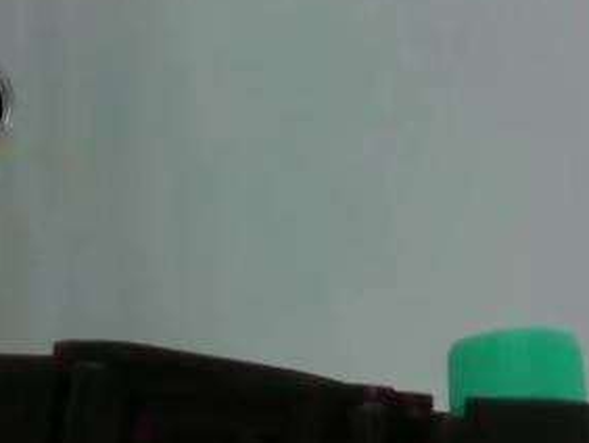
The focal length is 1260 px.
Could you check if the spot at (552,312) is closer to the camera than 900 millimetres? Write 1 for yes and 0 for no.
1
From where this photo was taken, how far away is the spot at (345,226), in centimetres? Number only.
80.9
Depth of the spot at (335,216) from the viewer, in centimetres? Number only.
81.9
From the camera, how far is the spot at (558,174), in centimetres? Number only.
67.4
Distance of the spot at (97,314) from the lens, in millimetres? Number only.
1004
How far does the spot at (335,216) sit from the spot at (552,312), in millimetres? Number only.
195
